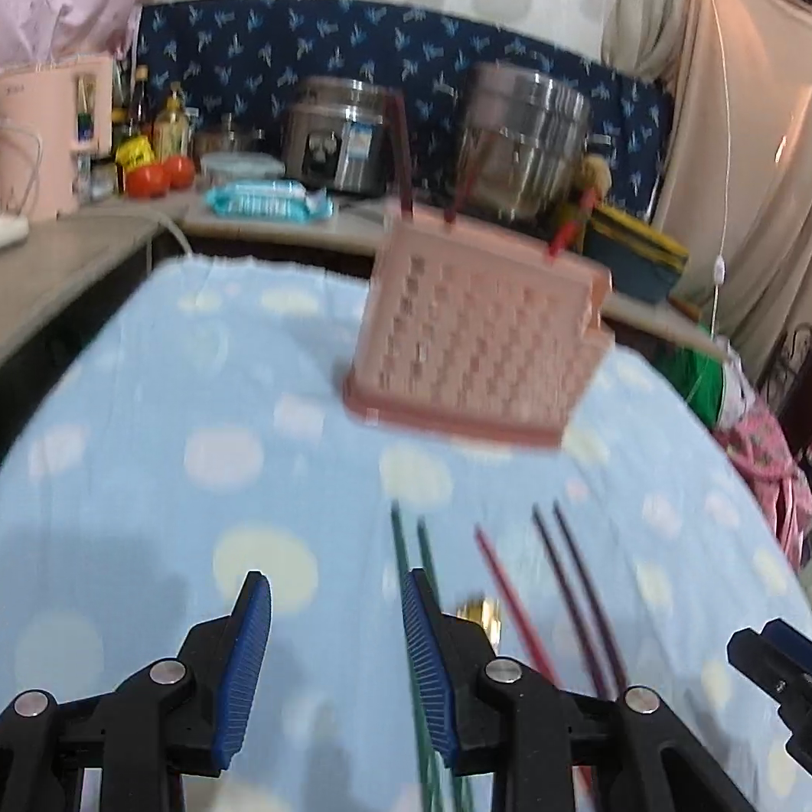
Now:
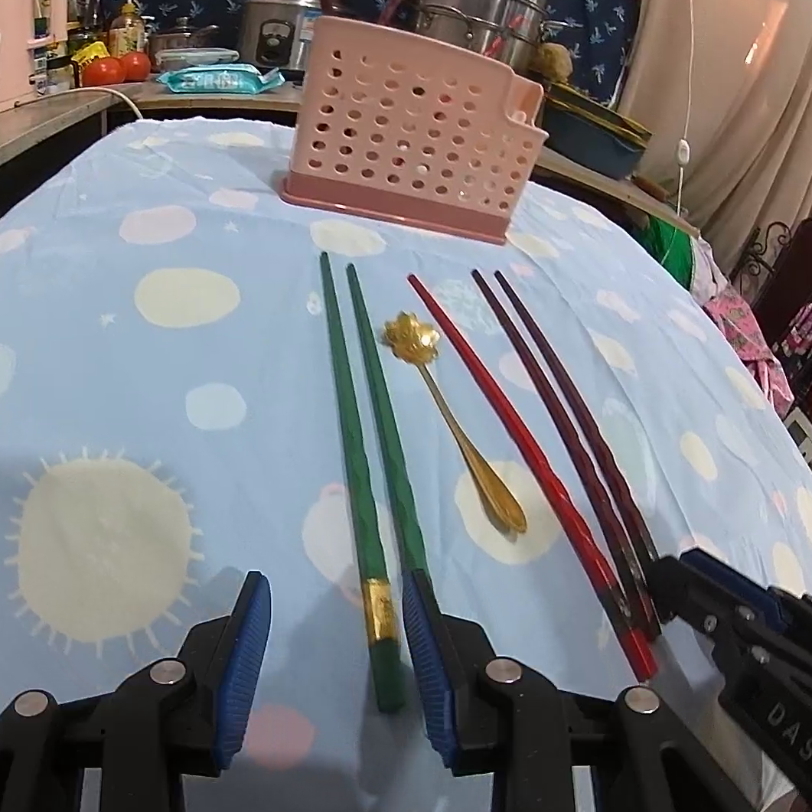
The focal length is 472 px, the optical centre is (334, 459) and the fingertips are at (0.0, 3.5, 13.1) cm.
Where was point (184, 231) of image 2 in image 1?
[252, 469]
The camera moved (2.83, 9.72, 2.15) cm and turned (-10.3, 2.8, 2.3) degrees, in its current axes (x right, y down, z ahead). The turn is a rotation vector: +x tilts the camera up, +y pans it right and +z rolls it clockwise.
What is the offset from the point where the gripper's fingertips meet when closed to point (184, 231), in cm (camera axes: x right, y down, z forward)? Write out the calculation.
Same point in image 1: (252, 469)
Lens distortion: too large to triangulate
Estimated depth ≈ 25.5 cm
Right of the camera ≈ -9.3 cm
Down from the camera ≈ -14.0 cm
From the fingertips = (right, down, depth) − fingertips = (-9.3, -14.0, 25.5) − (0.0, 3.5, 13.1) = (-9.3, -17.5, 12.4) cm
If I closed now, would that point be between the fingertips? no
